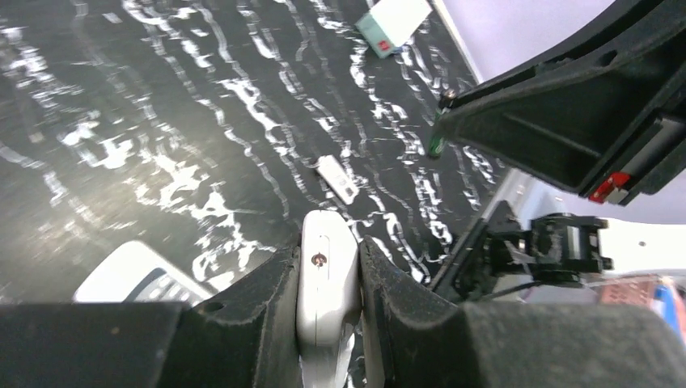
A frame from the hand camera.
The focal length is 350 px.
How far away does point column 148, row 232 sit from the point where this was shot in centimetres? Tell me briefly.
Answer:
About 27.0 centimetres.
How far away does point column 279, row 208 sit from the point where this was shot in centimetres? Tell me briefly.
Answer:
About 33.9 centimetres.
How far away does point column 444, row 125 sit from the point where this was shot in centimetres? Tell me briefly.
Answer:
About 18.8 centimetres.
